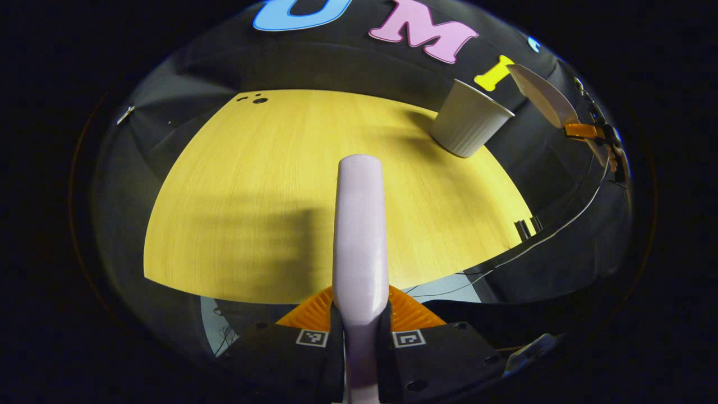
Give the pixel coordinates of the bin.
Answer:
[468,126]

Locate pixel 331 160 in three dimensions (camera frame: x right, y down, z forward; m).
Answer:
(-0.057, -0.106, 0.354)

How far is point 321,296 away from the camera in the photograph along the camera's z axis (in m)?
0.12

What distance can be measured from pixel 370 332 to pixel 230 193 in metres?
0.32

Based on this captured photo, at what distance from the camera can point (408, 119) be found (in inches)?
21.98

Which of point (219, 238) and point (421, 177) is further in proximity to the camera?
point (421, 177)

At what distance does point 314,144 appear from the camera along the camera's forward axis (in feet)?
1.22

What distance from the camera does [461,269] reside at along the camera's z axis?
11.15 inches

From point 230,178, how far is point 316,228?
20.6 cm

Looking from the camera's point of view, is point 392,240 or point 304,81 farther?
point 304,81

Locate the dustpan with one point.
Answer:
(541, 95)

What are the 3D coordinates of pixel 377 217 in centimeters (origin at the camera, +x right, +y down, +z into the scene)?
(1.3, 1.0, 12.7)

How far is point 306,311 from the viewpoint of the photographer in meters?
0.10

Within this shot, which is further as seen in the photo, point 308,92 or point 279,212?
point 308,92

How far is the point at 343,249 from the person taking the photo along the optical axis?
0.381ft

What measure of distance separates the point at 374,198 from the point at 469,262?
298 mm

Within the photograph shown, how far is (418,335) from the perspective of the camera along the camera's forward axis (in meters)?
0.06

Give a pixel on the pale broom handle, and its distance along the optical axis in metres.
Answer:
[360, 224], 0.124 metres

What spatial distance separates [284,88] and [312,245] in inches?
27.43

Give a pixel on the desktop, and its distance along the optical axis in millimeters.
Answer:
[252,185], 281 millimeters

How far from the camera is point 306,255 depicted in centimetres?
24.1
